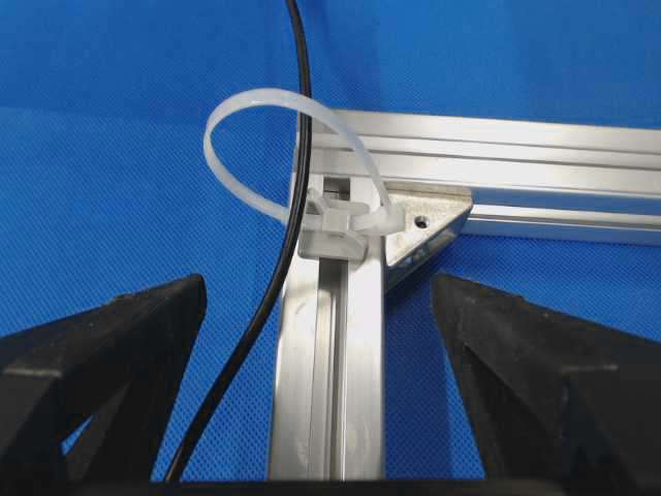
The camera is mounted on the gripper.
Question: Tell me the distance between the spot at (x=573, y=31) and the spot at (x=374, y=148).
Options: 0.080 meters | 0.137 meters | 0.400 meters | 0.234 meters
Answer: 0.137 meters

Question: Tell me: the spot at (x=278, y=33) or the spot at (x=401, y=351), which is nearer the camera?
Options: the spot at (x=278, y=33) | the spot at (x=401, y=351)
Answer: the spot at (x=401, y=351)

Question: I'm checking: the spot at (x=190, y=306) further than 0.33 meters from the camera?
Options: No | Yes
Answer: No

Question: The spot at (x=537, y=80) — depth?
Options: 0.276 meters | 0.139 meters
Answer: 0.276 meters

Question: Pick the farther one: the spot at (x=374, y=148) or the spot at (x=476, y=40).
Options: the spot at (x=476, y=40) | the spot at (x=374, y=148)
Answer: the spot at (x=476, y=40)

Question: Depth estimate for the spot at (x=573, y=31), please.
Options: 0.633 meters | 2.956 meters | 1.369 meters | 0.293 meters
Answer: 0.293 meters

